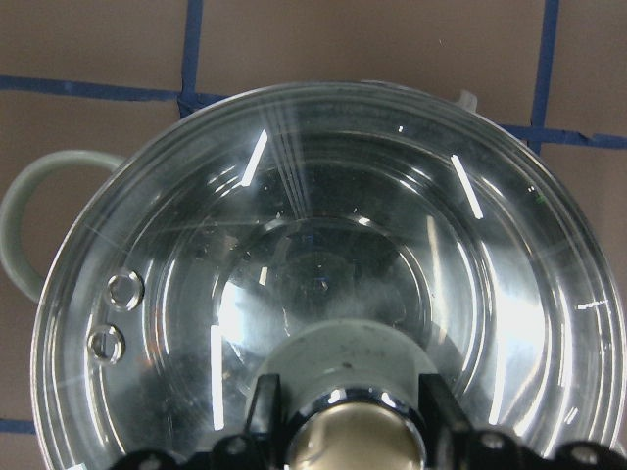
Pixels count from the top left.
**Question:** How far off is the surface at 144,155 from whoever took this picture? [inches] A rough figure will do. Don't use digits.
**Answer:** seven inches

**Question:** Out of the surface at 117,438 and the surface at 418,387, which is closer in?
**Answer:** the surface at 418,387

**Question:** Which is closest to the camera between the surface at 83,48 and the surface at 105,251?
**Answer:** the surface at 105,251

**Question:** Does the surface at 156,108 sit beyond the 9 inches mark from the camera?
**Answer:** yes

**Question:** What's the z-distance of the surface at 468,153 from the camera? [inches] A rough figure will do. Don't use digits.
**Answer:** eight inches

**Question:** How far from the surface at 105,251 is the surface at 117,438? [inches] A rough figure will do. Don't use digits.
**Answer:** three inches

